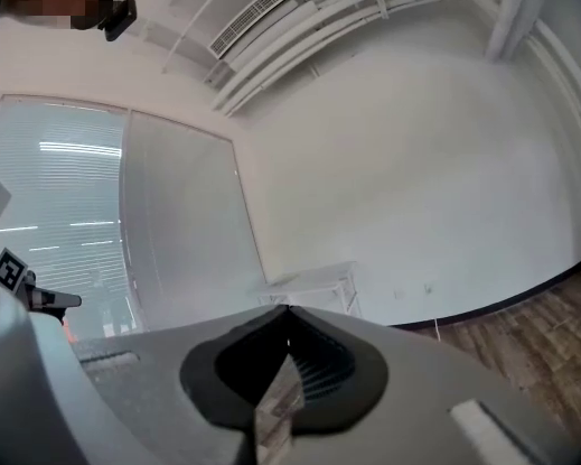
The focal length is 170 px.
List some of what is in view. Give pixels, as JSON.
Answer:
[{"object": "table", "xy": [310, 275]}]

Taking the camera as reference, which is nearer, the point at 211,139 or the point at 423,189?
the point at 423,189

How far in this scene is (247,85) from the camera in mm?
1300

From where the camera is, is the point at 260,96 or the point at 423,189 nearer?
the point at 423,189

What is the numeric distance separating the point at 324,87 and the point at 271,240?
1557 mm

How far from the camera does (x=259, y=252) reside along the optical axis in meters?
1.577

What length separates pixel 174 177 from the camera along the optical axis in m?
1.066

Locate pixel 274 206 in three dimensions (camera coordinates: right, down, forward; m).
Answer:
(-0.156, -0.258, 1.670)

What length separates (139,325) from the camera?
71.1cm

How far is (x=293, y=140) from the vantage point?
1479 mm

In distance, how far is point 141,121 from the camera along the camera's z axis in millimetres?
875

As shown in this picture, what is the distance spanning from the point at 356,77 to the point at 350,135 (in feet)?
1.781

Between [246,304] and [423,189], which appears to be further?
[246,304]

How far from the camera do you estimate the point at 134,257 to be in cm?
78.0

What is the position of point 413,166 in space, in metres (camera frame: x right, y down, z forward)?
(0.828, -0.436, 0.947)

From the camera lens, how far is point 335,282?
0.973 meters

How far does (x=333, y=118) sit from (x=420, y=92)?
2.335 feet

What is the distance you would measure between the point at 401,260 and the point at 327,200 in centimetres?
71.8
